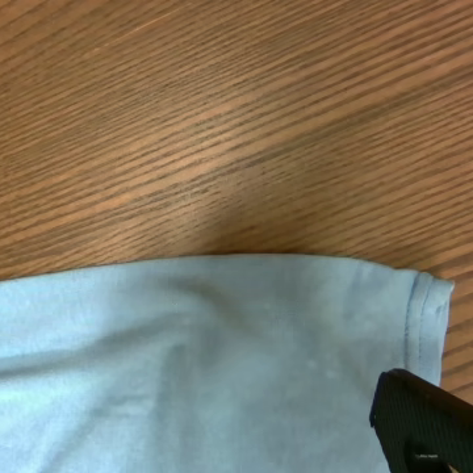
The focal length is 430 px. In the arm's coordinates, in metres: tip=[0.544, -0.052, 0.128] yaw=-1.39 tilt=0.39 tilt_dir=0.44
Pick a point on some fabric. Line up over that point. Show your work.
Fabric: pixel (185, 363)
Going straight down, the gripper lands at: (201, 288)
Gap right in the picture ≈ -0.007 m
Gap up in the picture ≈ -0.040 m
Picture right, in the arm's axes = (cos(yaw), sin(yaw)) = (cos(-1.39), sin(-1.39)) = (0.180, -0.984)
Picture up, in the arm's axes = (-sin(yaw), cos(yaw)) = (0.984, 0.180)
Move = gap right · picture right + gap up · picture up = -0.007 · (0.180, -0.984) + (-0.040) · (0.984, 0.180) = (-0.041, 0.000) m
Target = tip + move = (0.544, -0.052) + (-0.041, 0.000) = (0.503, -0.052) m
Length of the move = √((-0.041)² + 0.000²) = 0.041 m
Lined up before moving (within 0.02 m)? 0.041 ≥ 0.02, so no
